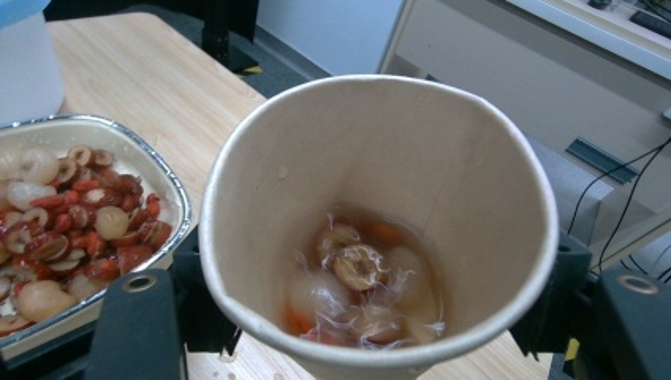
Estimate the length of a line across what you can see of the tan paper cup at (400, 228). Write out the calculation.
Physical span ≈ 6.9 cm
Opposite edges: (200, 228), (557, 228)
Span in the image = 557 - 200 = 357 px
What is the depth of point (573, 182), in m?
1.749
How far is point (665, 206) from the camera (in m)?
1.122
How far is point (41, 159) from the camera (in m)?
0.185
